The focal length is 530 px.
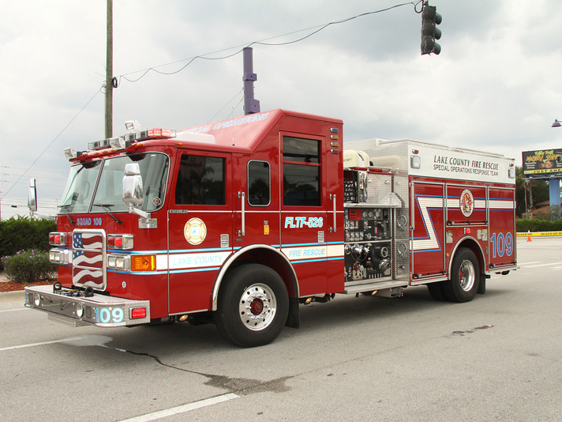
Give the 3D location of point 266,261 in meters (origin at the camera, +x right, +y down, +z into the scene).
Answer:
(-0.20, 0.68, 7.09)

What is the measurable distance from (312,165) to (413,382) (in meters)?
3.35

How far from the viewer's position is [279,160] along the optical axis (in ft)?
22.8

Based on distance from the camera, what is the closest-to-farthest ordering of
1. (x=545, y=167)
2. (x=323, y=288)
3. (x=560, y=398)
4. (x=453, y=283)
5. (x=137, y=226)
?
(x=560, y=398), (x=137, y=226), (x=323, y=288), (x=453, y=283), (x=545, y=167)

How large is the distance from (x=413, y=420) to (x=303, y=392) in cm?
111

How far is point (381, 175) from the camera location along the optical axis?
29.2ft

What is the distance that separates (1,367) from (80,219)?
1.89m

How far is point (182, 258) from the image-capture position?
19.6 feet

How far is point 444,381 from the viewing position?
5216 millimetres

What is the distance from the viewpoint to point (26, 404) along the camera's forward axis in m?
4.69

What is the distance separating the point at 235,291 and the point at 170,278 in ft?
2.74

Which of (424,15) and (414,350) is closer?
(414,350)

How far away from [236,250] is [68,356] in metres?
2.40

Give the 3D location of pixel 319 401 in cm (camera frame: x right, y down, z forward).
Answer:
(34, 169, 467)

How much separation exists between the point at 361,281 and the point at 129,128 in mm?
4305

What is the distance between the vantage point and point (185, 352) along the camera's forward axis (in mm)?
6510

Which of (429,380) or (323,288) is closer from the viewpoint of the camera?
(429,380)

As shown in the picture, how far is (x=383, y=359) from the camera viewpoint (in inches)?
239

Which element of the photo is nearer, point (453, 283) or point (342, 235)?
point (342, 235)

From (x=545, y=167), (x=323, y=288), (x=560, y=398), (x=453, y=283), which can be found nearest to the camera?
(x=560, y=398)

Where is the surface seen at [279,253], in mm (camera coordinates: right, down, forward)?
(-15, 549, 6832)

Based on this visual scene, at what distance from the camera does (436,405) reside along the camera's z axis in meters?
4.53

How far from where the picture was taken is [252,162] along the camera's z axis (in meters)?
6.67
